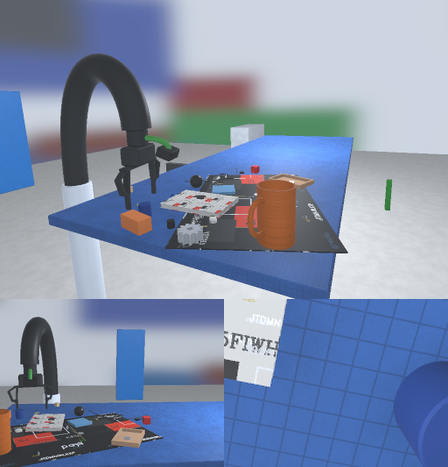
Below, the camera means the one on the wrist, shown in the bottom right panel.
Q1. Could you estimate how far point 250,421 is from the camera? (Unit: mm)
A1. About 145mm.

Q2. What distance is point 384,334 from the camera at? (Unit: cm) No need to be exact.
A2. About 14cm.

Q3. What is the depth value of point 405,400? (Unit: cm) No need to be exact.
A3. About 13cm.

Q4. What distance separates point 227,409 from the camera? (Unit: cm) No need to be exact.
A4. About 14cm.

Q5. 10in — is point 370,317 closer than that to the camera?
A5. Yes.

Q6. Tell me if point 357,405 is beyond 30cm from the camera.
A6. No.

